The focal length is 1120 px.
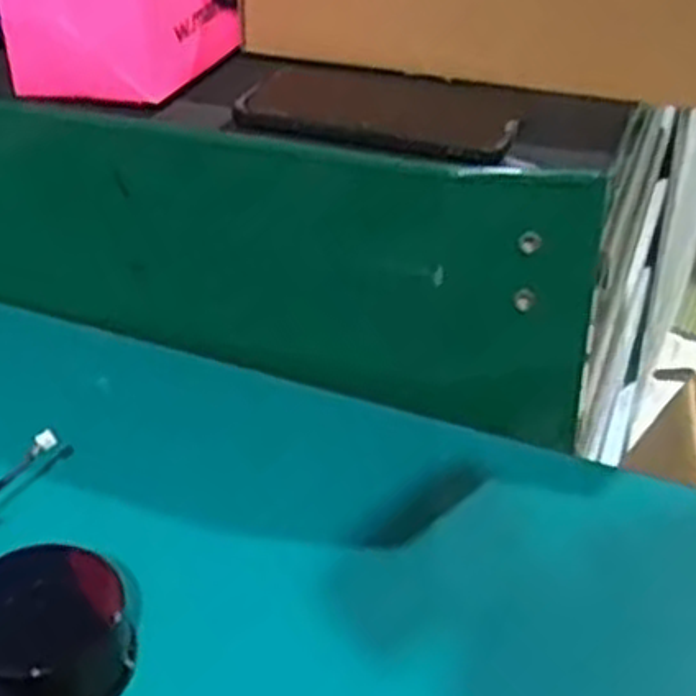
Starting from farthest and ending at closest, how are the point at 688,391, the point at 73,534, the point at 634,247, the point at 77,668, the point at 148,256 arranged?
the point at 634,247 → the point at 688,391 → the point at 148,256 → the point at 73,534 → the point at 77,668

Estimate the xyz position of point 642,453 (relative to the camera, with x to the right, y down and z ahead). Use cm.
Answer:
(27.0, 9.6, 105.6)

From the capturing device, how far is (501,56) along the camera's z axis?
710mm

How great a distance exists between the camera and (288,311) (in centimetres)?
66.8

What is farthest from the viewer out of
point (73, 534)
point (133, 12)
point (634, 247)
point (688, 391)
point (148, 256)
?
point (634, 247)

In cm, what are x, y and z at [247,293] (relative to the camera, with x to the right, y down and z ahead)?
(-6.1, -3.4, 67.6)

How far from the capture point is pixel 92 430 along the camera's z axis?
61.2 centimetres

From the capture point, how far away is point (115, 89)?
638 millimetres

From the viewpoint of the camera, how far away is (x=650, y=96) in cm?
70.2

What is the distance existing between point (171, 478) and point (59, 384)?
10.0 centimetres

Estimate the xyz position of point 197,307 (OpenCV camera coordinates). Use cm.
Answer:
(-9.5, -2.6, 70.4)

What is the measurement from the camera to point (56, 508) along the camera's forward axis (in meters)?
0.565

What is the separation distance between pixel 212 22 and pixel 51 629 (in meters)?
0.392

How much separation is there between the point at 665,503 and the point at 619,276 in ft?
2.112

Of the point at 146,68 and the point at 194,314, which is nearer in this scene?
the point at 146,68

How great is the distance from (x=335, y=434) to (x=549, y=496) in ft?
0.385

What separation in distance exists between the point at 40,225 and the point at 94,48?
0.140 meters

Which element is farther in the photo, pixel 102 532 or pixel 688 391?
pixel 688 391

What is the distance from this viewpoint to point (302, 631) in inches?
20.29

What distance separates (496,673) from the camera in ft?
1.635

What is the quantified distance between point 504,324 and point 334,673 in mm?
214

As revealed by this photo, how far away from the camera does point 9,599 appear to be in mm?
466

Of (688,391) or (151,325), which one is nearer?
(151,325)
